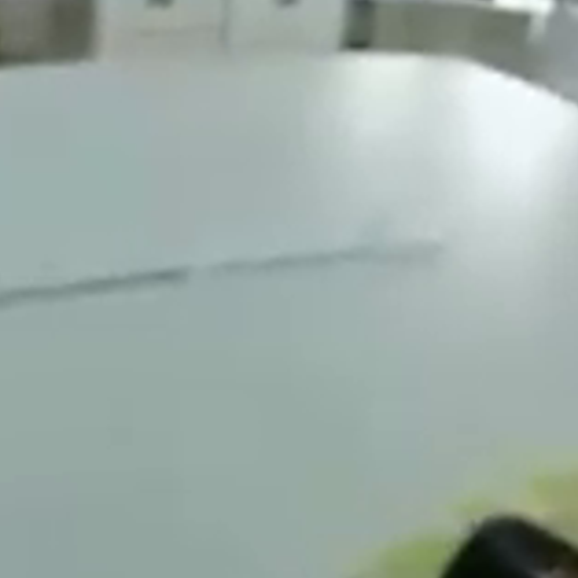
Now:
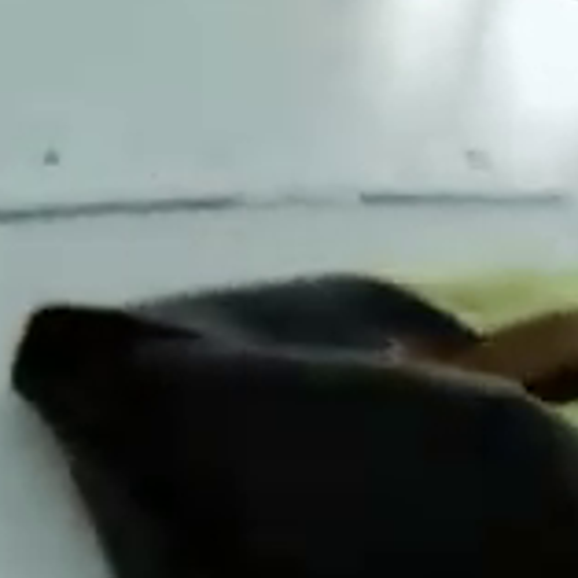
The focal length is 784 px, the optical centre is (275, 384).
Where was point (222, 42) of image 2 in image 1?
[173, 152]
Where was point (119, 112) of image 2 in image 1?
[96, 217]
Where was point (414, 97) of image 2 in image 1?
[327, 182]
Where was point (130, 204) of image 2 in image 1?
[109, 283]
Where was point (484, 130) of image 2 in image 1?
[382, 202]
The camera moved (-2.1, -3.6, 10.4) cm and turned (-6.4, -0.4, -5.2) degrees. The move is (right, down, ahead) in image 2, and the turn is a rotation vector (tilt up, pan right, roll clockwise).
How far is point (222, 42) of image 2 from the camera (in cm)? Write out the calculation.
Match in image 1: (173, 152)
Lens distortion: too large to triangulate
Depth by eye ≈ 44.2 cm
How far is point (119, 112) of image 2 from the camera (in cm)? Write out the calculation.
Match in image 1: (96, 217)
Lens distortion: too large to triangulate
Depth by eye ≈ 33.4 cm
